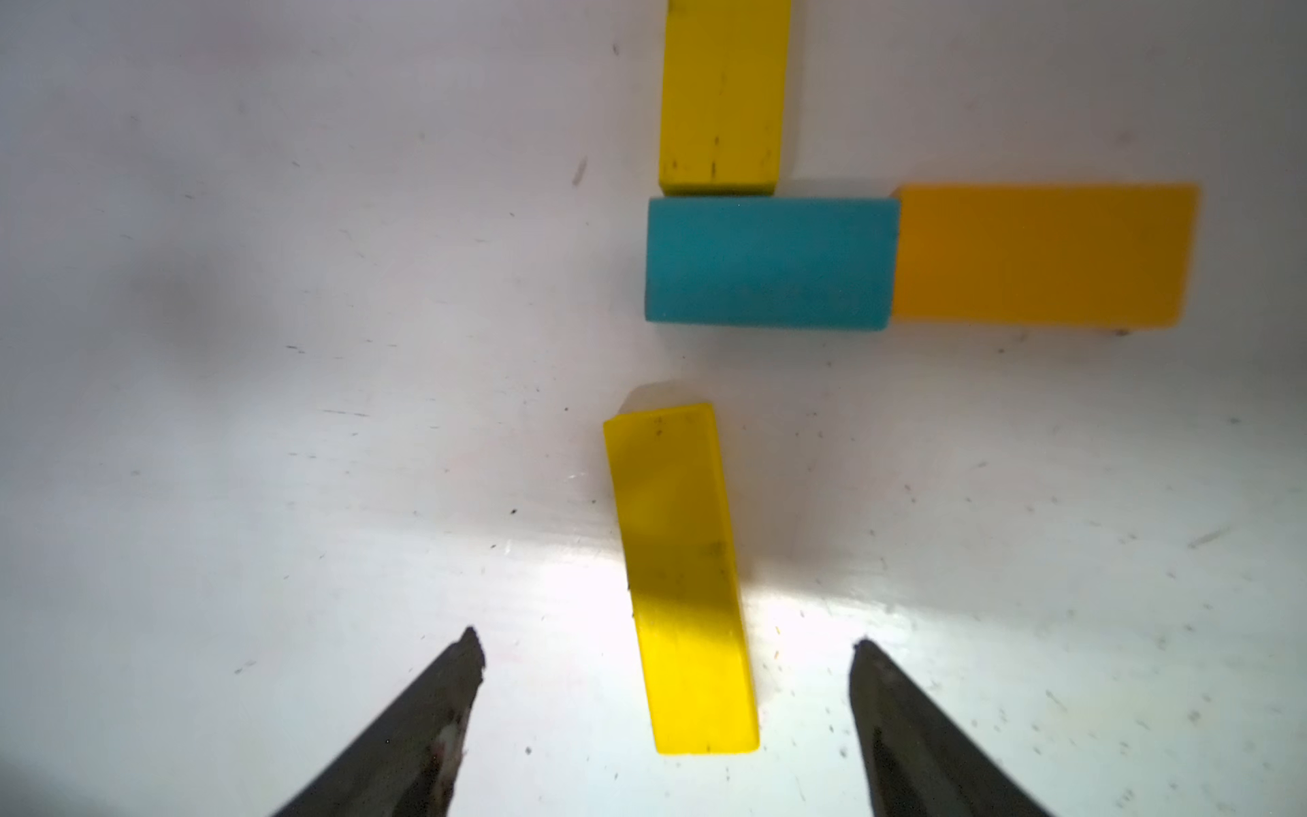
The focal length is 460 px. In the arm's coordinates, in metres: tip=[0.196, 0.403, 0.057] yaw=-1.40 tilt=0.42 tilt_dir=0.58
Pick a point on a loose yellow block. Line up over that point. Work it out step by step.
Loose yellow block: pixel (677, 581)
Going straight down, the gripper lands at: (672, 595)
Gap right in the image ≈ 0.002 m
Gap up in the image ≈ 0.005 m
Image right, in the arm's axes = (cos(yaw), sin(yaw)) = (cos(-1.40), sin(-1.40)) = (0.170, -0.985)
Image up, in the arm's axes = (-sin(yaw), cos(yaw)) = (0.985, 0.170)
Move = gap right * image right + gap up * image up = 0.002 * (0.170, -0.985) + 0.005 * (0.985, 0.170) = (0.005, -0.001) m
New position = tip + move = (0.196, 0.403) + (0.005, -0.001) = (0.201, 0.402) m
Length of the move = sqrt(0.005^2 + (-0.001)^2) = 0.005 m
Lined up before the move (within 0.02 m)? 0.005 < 0.02, so yes
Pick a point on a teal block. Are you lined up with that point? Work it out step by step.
Teal block: pixel (768, 261)
Going straight down, the gripper lands at: (672, 595)
Gap right in the image ≈ 0.023 m
Gap up in the image ≈ 0.082 m
Image right, in the arm's axes = (cos(yaw), sin(yaw)) = (cos(-1.40), sin(-1.40)) = (0.170, -0.985)
Image up, in the arm's axes = (-sin(yaw), cos(yaw)) = (0.985, 0.170)
Move = gap right * image right + gap up * image up = 0.023 * (0.170, -0.985) + 0.082 * (0.985, 0.170) = (0.085, -0.009) m
New position = tip + move = (0.196, 0.403) + (0.085, -0.009) = (0.281, 0.394) m
Length of the move = sqrt(0.085^2 + (-0.009)^2) = 0.085 m
Lined up (within 0.02 m)? 0.085 >= 0.02, so no
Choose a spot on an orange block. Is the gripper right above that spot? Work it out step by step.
Orange block: pixel (1038, 255)
Going straight down, the gripper lands at: (672, 595)
Gap right in the image ≈ 0.083 m
Gap up in the image ≈ 0.082 m
Image right, in the arm's axes = (cos(yaw), sin(yaw)) = (cos(-1.40), sin(-1.40)) = (0.170, -0.985)
Image up, in the arm's axes = (-sin(yaw), cos(yaw)) = (0.985, 0.170)
Move = gap right * image right + gap up * image up = 0.083 * (0.170, -0.985) + 0.082 * (0.985, 0.170) = (0.095, -0.068) m
New position = tip + move = (0.196, 0.403) + (0.095, -0.068) = (0.291, 0.335) m
Length of the move = sqrt(0.095^2 + (-0.068)^2) = 0.117 m
Lined up (within 0.02 m)? 0.117 >= 0.02, so no
